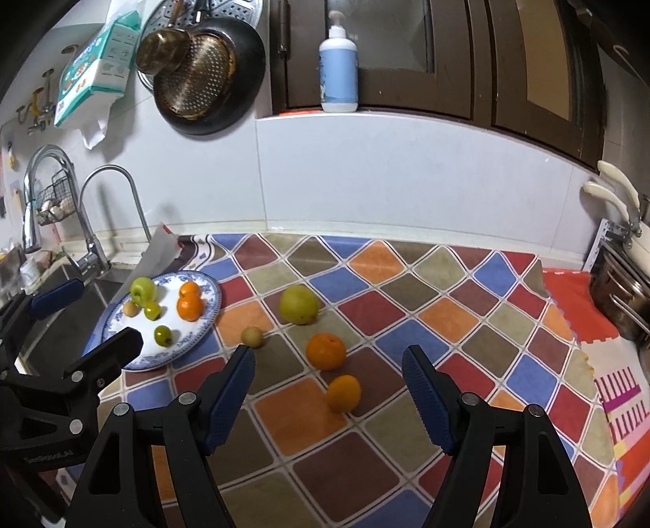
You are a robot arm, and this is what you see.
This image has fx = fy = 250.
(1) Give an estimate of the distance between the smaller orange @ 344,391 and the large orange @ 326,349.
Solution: It's about 5.1 cm.
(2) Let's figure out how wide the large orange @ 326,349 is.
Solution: Probably around 4.2 cm.
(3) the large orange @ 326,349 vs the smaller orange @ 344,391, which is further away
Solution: My answer is the large orange.
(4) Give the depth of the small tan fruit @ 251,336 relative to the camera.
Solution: It's 27.6 cm away.
